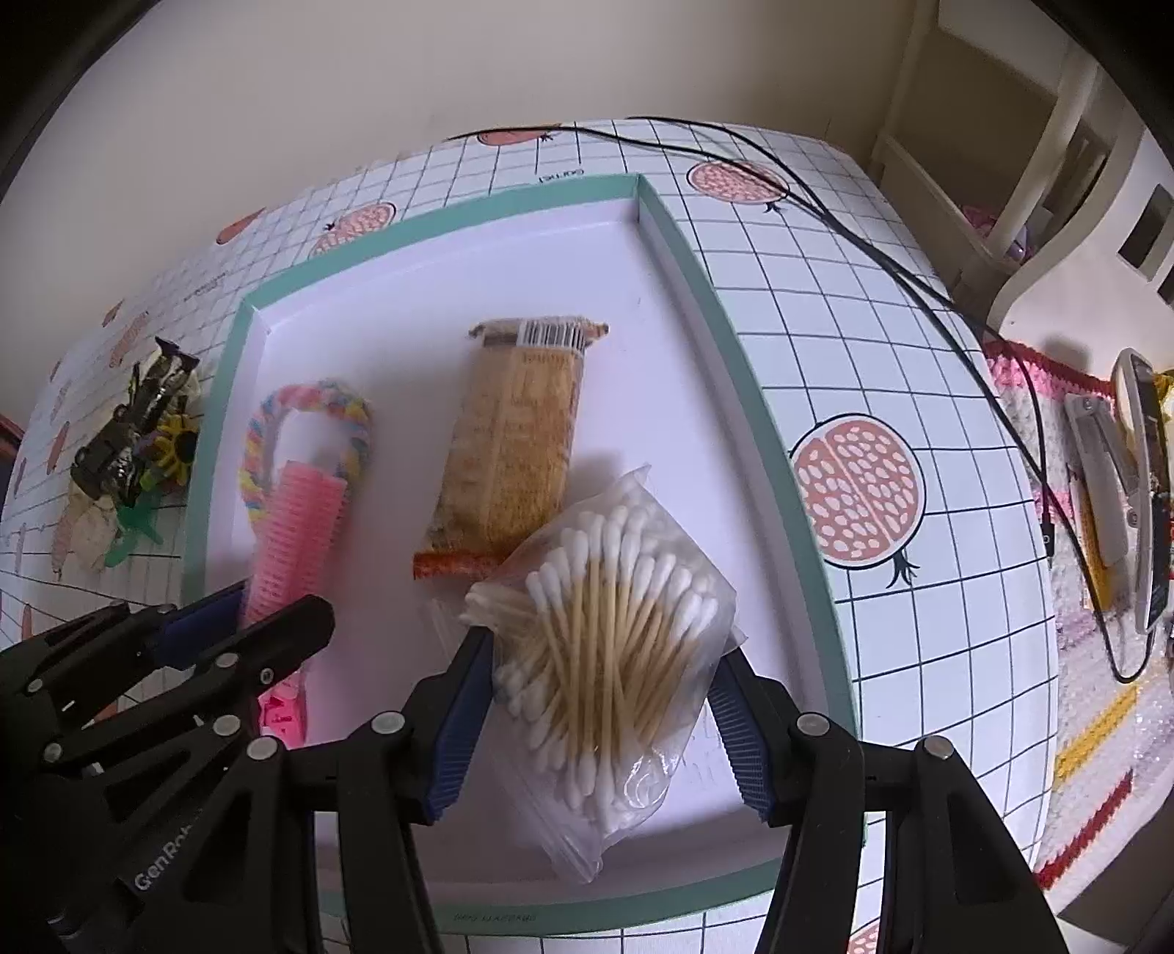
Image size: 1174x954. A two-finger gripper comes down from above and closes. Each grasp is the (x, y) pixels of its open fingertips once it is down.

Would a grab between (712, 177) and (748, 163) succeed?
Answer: Yes

